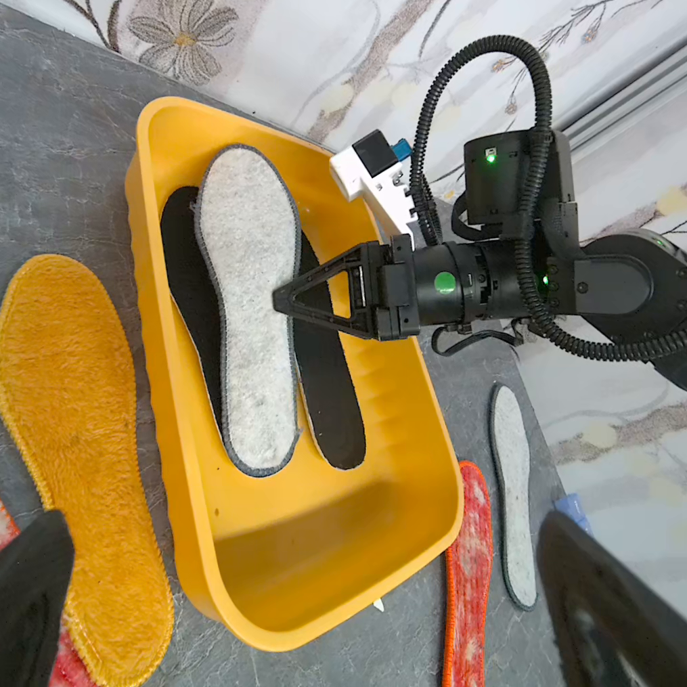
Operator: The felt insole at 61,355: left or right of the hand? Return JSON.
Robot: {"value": "left"}
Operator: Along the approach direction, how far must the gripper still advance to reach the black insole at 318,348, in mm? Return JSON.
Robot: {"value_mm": 284}
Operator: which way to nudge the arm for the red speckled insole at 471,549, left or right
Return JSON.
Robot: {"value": "right"}
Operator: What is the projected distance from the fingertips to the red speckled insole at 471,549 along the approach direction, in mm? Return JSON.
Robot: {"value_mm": 230}
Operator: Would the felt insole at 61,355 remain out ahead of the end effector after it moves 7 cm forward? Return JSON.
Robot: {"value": true}
